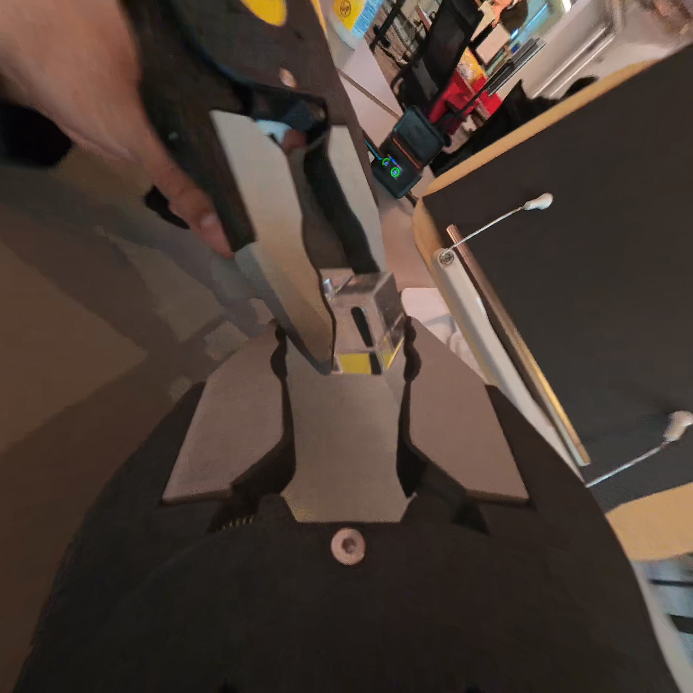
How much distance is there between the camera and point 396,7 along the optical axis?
4.692 ft

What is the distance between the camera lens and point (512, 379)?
0.220 meters

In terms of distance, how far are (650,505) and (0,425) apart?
1.243 ft

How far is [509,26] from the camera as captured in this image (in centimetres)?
356.1

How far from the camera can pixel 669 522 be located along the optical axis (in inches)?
8.11

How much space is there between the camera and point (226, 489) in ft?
0.203

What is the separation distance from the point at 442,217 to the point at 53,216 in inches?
10.53

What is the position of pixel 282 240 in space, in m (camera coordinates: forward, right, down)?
(0.106, -0.024, -0.039)

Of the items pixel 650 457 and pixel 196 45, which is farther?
pixel 650 457

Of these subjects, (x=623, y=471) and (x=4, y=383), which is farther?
(x=623, y=471)

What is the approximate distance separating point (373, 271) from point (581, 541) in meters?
0.124

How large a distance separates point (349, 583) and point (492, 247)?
26.2 centimetres

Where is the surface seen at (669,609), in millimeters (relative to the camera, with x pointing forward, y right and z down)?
(2344, 2603, 2117)

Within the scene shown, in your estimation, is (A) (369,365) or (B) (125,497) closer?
(B) (125,497)

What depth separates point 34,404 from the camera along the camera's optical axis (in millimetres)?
126

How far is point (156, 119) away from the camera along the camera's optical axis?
0.286ft

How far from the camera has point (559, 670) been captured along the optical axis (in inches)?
1.49

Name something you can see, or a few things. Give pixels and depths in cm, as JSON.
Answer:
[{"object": "cube", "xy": [378, 311], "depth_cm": 12.3}]
